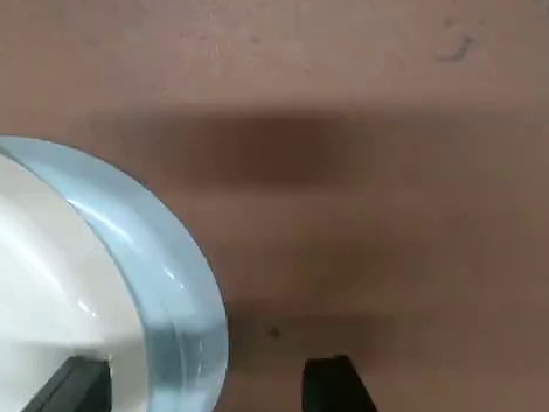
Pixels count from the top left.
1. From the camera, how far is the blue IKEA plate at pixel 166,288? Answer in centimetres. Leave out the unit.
16
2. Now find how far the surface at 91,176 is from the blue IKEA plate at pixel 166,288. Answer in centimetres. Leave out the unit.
5
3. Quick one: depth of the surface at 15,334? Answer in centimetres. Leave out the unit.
14
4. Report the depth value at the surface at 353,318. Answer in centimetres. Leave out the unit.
19
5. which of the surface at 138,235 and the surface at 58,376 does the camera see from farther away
surface at 138,235
